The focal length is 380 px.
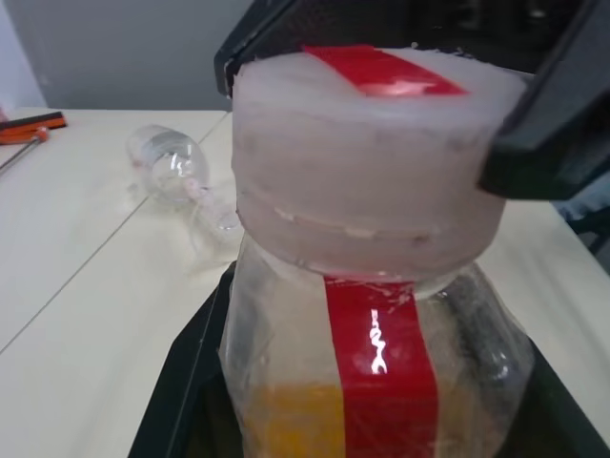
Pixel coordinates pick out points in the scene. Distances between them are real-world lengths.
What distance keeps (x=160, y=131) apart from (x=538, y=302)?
1.114ft

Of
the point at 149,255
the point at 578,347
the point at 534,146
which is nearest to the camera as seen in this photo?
the point at 534,146

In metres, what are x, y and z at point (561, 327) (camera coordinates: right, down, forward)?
(0.166, 0.063, 0.242)

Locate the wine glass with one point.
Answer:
(182, 176)

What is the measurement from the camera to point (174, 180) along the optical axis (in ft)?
1.073

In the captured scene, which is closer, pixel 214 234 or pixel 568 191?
pixel 568 191

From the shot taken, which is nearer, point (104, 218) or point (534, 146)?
point (534, 146)

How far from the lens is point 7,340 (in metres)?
0.242

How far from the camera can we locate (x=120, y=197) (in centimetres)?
37.7

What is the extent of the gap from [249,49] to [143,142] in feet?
0.992

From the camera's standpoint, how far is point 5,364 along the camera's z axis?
8.91 inches

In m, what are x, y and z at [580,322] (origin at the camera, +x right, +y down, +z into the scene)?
(0.181, 0.060, 0.245)

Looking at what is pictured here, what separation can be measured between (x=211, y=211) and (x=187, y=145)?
92mm

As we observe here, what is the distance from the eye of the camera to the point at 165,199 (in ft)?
1.101

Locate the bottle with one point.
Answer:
[367,285]

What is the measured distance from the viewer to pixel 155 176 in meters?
0.328

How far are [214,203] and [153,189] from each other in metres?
0.079

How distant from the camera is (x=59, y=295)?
0.274 m

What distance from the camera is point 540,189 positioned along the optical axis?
6.0cm
